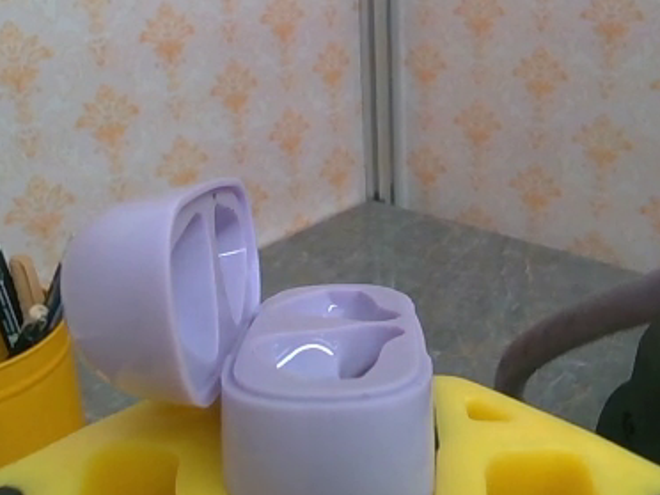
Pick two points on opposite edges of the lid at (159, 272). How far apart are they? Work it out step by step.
Real size ≈ 1.9 cm
Endpoints: (147, 200), (181, 401)
Size in the image = √((181 - 147)² + (401 - 200)²) = 204 px
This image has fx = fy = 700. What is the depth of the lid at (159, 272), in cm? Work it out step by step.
Depth = focal length · real size / size in the image = 700 · 1.9 / 204 = 6.5 cm
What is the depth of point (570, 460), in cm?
6.7
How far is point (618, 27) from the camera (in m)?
0.65
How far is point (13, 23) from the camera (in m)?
0.53
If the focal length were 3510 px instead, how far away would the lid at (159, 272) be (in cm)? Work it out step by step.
Depth = focal length · real size / size in the image = 3510 · 1.9 / 204 = 32.7 cm
